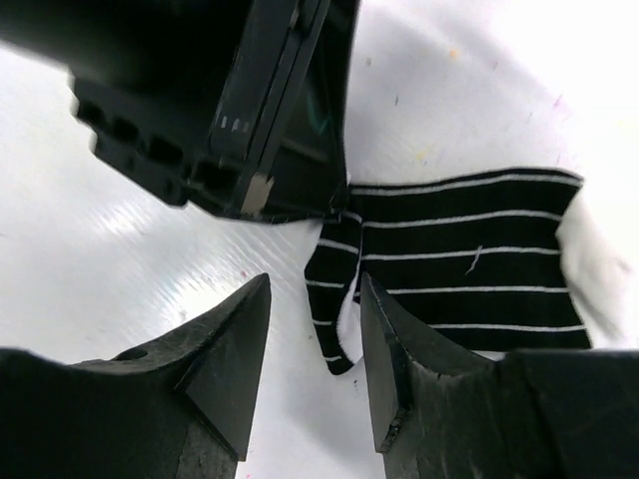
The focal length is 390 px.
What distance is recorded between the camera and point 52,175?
0.667 feet

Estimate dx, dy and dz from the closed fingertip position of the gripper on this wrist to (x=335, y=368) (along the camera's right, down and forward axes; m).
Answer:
(0.009, 0.043, 0.034)

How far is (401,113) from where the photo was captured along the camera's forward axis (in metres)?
0.199

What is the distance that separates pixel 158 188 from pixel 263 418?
0.130 metres

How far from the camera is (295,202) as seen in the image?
14.2 centimetres

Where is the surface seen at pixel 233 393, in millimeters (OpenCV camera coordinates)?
(-23, 38, 96)

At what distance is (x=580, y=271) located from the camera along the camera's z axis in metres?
0.184

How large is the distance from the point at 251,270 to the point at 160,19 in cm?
13.1

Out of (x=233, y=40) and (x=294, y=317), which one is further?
(x=294, y=317)

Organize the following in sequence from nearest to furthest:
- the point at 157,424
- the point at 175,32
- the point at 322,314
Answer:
the point at 157,424 → the point at 175,32 → the point at 322,314

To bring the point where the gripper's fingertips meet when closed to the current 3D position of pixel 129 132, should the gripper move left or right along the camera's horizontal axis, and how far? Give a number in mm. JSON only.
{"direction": "left", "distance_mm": 49}

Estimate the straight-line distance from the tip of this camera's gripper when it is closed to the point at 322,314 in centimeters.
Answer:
4.0

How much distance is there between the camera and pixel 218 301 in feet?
0.626

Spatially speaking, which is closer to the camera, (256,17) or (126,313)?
(256,17)

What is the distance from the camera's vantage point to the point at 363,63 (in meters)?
0.204

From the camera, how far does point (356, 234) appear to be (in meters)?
0.189

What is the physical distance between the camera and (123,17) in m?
0.072

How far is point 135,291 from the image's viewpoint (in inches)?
7.61

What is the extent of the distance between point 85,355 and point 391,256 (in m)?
0.157

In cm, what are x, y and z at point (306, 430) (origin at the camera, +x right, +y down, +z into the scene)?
(-1.0, 8.9, 18.1)

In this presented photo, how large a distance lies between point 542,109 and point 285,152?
5.73 inches

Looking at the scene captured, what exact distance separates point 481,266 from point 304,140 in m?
0.109

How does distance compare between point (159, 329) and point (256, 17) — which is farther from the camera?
point (159, 329)

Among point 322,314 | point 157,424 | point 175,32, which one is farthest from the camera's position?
point 322,314

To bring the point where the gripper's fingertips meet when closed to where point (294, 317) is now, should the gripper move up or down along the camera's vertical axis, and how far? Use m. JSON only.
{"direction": "down", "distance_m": 0.020}

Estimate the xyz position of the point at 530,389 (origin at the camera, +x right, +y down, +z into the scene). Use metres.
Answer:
(0.017, 0.012, 0.032)

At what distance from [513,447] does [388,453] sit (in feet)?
0.186
